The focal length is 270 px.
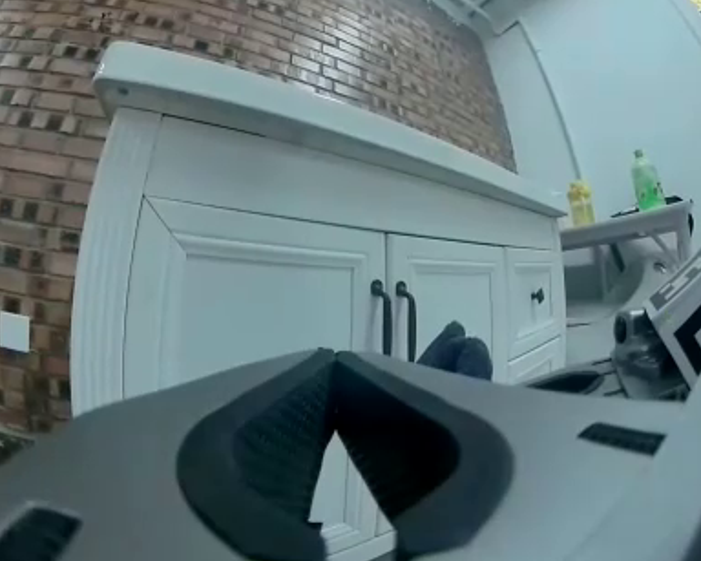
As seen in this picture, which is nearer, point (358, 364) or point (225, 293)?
point (358, 364)

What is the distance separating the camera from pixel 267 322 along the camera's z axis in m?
0.29

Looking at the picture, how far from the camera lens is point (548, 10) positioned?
3.626 feet

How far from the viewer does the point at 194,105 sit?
20.9cm

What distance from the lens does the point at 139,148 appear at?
0.684 feet

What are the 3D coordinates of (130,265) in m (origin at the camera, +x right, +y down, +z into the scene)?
(-0.204, -0.004, 0.216)

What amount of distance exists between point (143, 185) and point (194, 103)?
98 millimetres

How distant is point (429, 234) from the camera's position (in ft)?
1.36

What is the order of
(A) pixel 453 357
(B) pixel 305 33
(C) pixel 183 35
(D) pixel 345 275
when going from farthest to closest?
(B) pixel 305 33 → (C) pixel 183 35 → (D) pixel 345 275 → (A) pixel 453 357

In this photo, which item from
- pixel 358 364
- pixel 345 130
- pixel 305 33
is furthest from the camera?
pixel 305 33

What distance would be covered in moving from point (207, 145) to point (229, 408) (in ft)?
0.90

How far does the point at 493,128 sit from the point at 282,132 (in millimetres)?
1787

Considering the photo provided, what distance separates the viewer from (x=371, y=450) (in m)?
0.10

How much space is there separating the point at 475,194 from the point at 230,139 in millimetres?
441

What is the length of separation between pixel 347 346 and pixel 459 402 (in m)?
0.27

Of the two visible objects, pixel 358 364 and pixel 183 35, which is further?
pixel 183 35

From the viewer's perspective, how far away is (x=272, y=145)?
0.28 meters

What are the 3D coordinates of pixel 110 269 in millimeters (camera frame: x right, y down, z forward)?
(-220, 2, 205)

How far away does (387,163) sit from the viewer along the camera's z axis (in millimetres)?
361

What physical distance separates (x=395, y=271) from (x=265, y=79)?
0.947 feet

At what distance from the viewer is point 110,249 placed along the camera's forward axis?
204 mm

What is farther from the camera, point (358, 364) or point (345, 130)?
point (345, 130)

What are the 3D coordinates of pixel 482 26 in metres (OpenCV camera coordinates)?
(1.179, -2.017, 1.556)
